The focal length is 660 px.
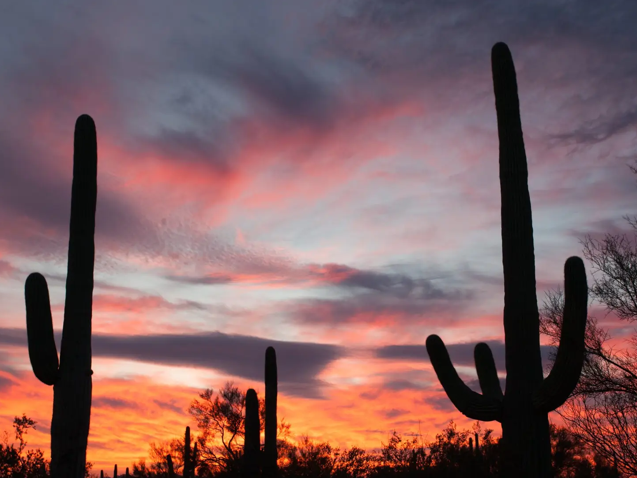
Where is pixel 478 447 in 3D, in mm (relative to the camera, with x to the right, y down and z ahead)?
(5506, 7194, 22934)

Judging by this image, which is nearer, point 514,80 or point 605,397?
point 514,80

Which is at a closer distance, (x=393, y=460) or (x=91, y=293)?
(x=91, y=293)

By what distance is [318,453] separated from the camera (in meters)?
24.7

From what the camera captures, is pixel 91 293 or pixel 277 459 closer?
pixel 91 293

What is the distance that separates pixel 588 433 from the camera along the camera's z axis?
460 inches

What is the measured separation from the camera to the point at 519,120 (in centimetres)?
1029

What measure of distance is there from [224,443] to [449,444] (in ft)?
30.0

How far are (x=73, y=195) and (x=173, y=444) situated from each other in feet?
72.7

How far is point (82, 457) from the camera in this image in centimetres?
1076

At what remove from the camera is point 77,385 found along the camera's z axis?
10.8 m

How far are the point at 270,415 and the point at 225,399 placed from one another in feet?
29.5

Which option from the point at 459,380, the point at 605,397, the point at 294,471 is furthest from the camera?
the point at 294,471

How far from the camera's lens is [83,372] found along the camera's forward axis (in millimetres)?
10880

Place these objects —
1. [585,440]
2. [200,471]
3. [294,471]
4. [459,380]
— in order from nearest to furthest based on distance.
1. [459,380]
2. [585,440]
3. [294,471]
4. [200,471]

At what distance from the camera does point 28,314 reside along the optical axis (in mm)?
10614

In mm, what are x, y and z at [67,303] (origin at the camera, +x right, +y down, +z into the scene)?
(-4341, 1112, 11185)

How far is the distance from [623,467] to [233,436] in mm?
18945

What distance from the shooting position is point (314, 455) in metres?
24.4

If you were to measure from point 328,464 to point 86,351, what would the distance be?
46.5 ft

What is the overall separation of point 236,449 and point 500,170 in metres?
19.7

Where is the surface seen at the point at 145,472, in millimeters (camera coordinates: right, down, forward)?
(-7868, 10621, 29461)

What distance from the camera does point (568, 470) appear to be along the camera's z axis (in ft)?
90.1
